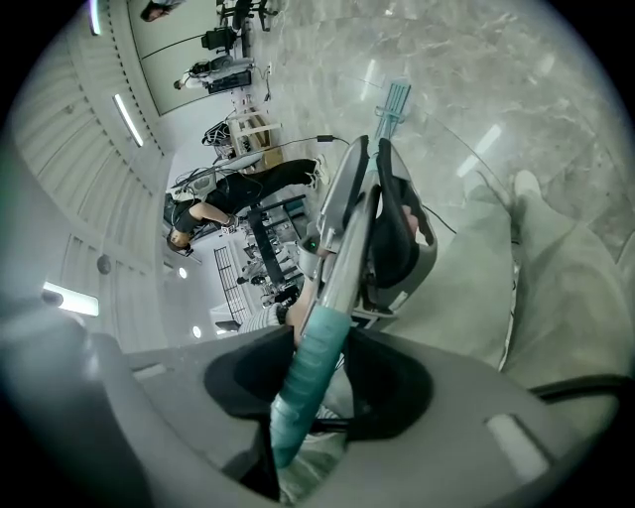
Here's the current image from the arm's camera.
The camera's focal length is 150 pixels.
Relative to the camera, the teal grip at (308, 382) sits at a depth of 3.2 inches.
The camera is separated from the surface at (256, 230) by 70.5 inches.
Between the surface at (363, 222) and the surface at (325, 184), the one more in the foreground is the surface at (363, 222).
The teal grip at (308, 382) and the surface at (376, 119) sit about 41.2 inches from each other.
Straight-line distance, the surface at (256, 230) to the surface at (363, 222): 74.2 inches.
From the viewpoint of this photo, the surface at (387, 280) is 4.3 inches away.
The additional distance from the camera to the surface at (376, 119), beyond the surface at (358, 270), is 21.4 inches.
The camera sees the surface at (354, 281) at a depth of 3.6 inches.
